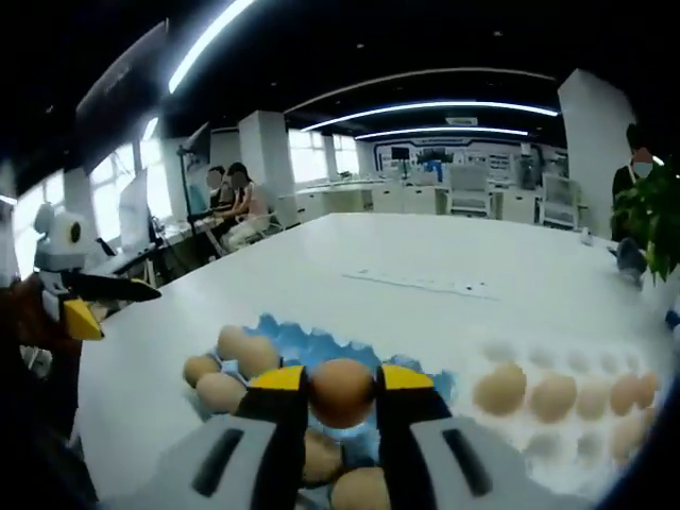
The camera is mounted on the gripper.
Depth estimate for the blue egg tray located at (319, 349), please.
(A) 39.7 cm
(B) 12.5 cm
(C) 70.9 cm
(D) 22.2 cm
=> D
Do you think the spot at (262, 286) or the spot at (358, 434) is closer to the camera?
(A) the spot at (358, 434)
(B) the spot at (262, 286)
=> A
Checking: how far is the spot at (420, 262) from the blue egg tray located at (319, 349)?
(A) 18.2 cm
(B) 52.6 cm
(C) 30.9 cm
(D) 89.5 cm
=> C
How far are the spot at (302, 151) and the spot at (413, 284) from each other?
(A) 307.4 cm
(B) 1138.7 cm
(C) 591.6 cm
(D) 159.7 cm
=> C
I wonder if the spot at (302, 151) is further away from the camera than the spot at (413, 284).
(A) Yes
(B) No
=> A
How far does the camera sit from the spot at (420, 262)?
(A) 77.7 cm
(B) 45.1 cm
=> B
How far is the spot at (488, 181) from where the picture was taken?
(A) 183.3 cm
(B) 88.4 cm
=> A
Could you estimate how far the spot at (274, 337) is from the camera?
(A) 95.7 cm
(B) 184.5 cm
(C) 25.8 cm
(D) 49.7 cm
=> C
